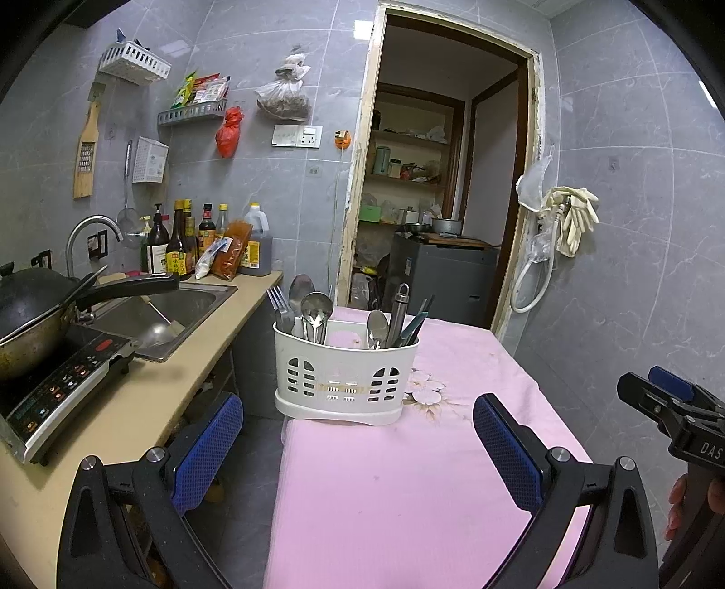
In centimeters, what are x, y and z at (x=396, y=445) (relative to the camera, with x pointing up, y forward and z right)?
(-17.0, 33.8, 5.0)

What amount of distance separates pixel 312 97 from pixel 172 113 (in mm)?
508

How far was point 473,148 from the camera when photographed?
1.703 meters

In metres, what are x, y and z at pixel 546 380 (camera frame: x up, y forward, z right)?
(-0.253, 0.901, 0.740)

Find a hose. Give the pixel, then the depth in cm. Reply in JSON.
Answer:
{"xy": [552, 250], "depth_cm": 82.1}

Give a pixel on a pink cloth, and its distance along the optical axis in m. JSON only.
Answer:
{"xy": [407, 476], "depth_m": 0.291}

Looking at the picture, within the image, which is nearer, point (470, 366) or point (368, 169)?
point (470, 366)

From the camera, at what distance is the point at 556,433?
35.8 cm

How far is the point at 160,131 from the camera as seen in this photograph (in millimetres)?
661

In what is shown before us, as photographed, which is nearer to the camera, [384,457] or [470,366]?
[384,457]

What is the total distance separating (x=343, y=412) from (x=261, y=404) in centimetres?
99.3

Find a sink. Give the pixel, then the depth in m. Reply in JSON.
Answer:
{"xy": [158, 317], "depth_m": 0.670}

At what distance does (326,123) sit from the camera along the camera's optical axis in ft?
2.575

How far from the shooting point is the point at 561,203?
29.91 inches

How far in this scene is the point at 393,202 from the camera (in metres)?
2.145

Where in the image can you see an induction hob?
(59, 381)

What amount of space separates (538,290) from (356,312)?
826mm

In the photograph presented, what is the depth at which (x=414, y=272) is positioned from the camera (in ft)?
4.488

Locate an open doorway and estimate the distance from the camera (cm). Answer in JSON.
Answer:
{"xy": [434, 204], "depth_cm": 211.9}

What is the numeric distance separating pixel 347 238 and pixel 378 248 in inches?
49.75

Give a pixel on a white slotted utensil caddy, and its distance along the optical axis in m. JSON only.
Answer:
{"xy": [344, 376], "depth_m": 0.332}

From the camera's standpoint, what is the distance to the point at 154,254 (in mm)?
709

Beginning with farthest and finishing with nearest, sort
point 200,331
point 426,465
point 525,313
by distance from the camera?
point 525,313 > point 200,331 > point 426,465
